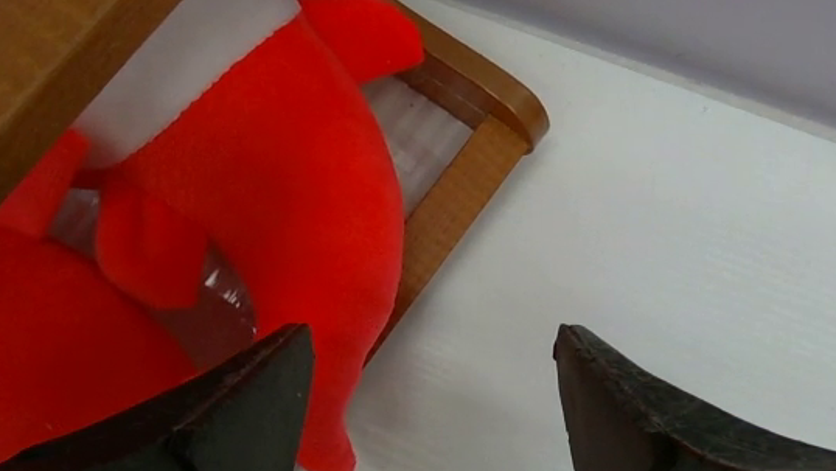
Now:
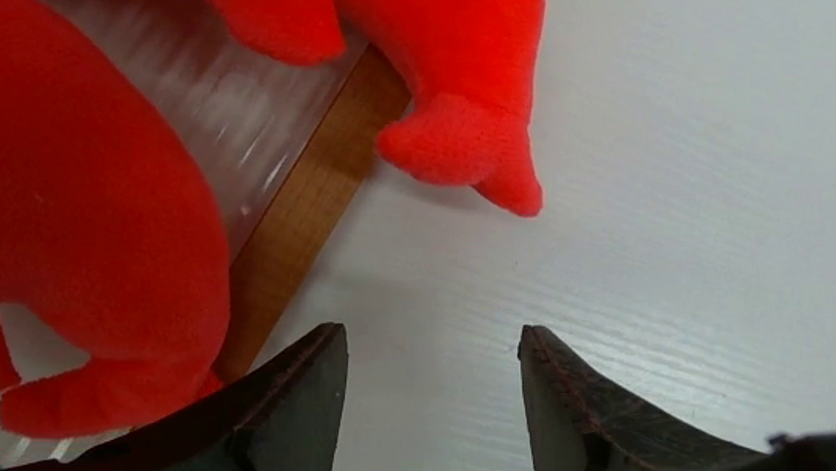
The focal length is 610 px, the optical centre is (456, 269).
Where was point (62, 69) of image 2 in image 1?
[75, 314]
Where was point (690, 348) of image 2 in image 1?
out of view
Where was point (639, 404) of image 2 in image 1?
on the gripper
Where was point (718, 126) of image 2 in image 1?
[701, 345]
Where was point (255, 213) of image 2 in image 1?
hidden
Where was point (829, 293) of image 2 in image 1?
out of view
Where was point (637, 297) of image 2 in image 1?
out of view
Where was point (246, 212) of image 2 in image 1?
hidden
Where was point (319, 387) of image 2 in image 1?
on the gripper
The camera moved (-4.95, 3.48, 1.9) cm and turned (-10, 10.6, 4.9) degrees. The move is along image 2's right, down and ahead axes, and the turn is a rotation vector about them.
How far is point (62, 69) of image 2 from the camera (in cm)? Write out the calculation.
In image 1: (75, 314)
Lens distortion: small
With the camera's turn undone = (75, 314) rotated by (10, -10.6, -4.9) degrees = (-102, 248)
Parallax in y = 248 − 69 = 179 px
Pixels from centre = 248 − 269 = -21 px
Depth = (focal length × move down − pixels from centre × move ahead) / parallax = (610 × 3.48 − (-21) × 1.9) / 179 = (2122.8 − (-39.9)) / 179 = 2162.7 / 179 = 12.1 cm
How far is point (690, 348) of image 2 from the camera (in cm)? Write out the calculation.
In image 1: out of view, so can't triangulate
Estimated depth ≈ 22.6 cm
